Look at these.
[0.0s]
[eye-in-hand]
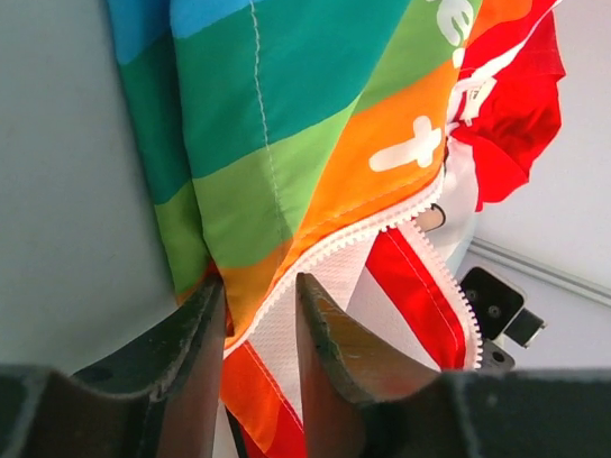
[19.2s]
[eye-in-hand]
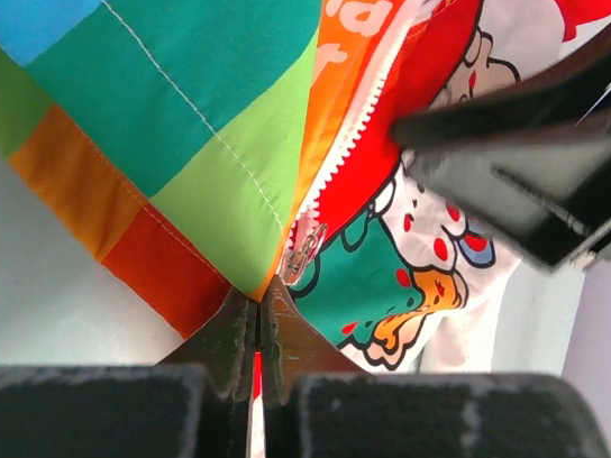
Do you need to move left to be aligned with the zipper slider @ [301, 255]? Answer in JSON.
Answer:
{"answer": false}
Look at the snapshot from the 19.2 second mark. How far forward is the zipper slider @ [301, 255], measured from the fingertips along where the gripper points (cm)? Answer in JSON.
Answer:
{"answer_cm": 2.6}
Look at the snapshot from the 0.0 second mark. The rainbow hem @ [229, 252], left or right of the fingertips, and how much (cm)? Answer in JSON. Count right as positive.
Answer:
{"right_cm": -0.6}
